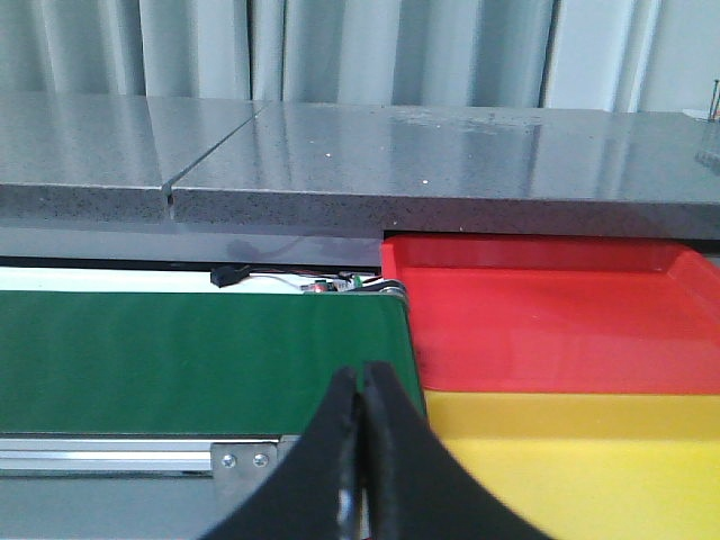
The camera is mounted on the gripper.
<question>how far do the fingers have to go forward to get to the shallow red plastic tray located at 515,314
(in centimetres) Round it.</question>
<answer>37 centimetres</answer>
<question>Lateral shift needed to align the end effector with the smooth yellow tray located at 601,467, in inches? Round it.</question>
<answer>right: 6 inches</answer>
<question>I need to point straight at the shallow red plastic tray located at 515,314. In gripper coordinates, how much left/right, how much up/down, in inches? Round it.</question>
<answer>right: 6 inches, down: 6 inches</answer>
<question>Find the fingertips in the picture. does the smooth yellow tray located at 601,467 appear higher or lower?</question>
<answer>lower</answer>
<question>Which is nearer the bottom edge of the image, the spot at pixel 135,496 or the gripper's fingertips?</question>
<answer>the spot at pixel 135,496</answer>
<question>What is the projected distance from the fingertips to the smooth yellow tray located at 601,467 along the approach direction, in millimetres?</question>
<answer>188 millimetres</answer>
